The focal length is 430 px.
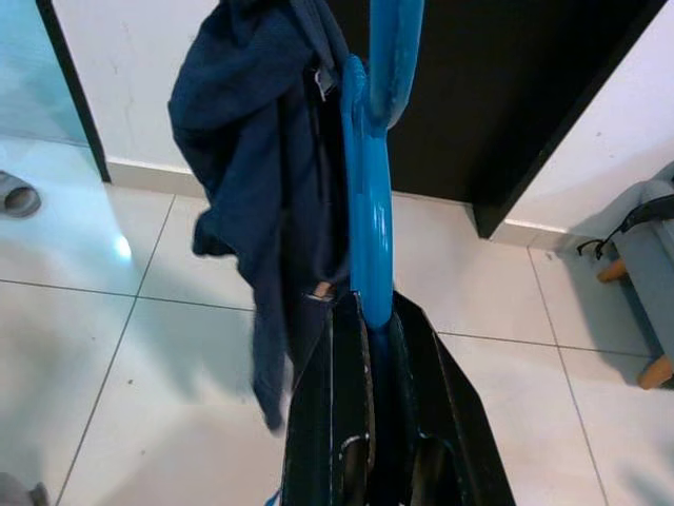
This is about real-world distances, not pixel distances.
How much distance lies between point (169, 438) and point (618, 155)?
1182 millimetres

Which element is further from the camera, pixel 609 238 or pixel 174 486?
pixel 609 238

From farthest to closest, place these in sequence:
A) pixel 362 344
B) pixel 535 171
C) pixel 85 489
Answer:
1. pixel 535 171
2. pixel 85 489
3. pixel 362 344

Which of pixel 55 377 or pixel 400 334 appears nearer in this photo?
pixel 400 334

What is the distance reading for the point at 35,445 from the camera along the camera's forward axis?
0.806 metres

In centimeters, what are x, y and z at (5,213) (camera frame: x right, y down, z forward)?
(-81.0, -8.3, 103.9)

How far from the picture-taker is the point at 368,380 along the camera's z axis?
0.072 m

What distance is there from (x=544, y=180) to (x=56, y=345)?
1197 millimetres

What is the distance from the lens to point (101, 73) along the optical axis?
0.915 m

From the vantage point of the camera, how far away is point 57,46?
0.874m

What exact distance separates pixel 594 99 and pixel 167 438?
44.71 inches

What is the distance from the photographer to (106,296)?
972 mm

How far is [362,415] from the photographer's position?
6.6 centimetres

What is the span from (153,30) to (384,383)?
97.2 centimetres

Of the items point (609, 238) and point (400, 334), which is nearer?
point (400, 334)

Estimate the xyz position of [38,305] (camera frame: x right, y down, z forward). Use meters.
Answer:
(-0.661, 0.129, 0.940)

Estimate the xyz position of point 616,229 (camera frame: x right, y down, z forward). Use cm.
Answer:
(77.6, -5.0, 116.3)

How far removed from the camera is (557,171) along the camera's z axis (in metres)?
1.043

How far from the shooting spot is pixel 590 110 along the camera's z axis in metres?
0.925

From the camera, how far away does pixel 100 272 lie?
0.998 meters

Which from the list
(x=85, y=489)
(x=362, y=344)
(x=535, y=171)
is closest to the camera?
(x=362, y=344)

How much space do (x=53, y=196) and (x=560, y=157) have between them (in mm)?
1274

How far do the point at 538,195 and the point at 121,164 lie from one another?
3.531 ft
